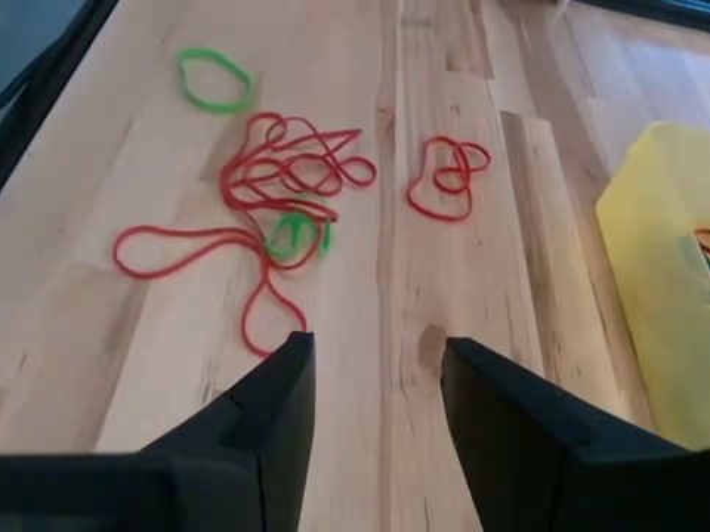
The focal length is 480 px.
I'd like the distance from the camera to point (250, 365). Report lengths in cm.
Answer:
23.6
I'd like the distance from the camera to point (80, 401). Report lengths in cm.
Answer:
21.0
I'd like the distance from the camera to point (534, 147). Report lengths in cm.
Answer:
37.9
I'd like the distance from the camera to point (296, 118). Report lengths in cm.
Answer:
34.0
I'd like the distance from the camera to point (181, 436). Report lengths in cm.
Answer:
6.1
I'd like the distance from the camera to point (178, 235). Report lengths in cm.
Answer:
26.7
